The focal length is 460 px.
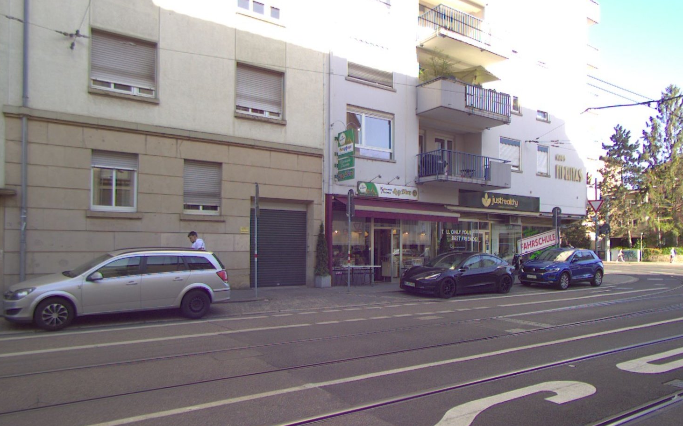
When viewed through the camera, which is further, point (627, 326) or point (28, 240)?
point (28, 240)

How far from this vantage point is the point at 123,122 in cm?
1311

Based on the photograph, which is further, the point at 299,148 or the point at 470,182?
the point at 470,182

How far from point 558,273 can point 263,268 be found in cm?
1120

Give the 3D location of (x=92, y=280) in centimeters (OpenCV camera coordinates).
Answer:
(-496, 130, 911)

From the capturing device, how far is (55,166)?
12.2 meters

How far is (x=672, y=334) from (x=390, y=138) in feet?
41.6

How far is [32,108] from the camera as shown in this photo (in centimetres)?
1193

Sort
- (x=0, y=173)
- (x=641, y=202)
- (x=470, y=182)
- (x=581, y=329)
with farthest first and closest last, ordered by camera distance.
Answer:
1. (x=641, y=202)
2. (x=470, y=182)
3. (x=0, y=173)
4. (x=581, y=329)

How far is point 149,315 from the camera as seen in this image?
32.9 feet

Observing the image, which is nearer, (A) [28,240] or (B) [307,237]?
(A) [28,240]

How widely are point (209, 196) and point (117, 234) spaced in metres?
2.94

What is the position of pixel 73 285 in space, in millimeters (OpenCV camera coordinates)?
(-5228, 1366, 8910)

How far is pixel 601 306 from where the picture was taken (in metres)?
10.9

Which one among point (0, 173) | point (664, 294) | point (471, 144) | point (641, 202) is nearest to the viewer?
point (0, 173)

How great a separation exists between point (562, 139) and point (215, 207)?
64.7ft

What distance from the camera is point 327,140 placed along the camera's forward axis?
16829 mm

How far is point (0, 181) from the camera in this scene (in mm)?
11559

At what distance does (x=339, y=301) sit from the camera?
41.5ft

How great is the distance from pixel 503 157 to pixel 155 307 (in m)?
17.8

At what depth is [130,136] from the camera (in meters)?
13.3

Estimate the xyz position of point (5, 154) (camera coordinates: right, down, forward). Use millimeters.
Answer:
(-8417, -1413, 11635)

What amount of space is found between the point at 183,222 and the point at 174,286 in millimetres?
4347
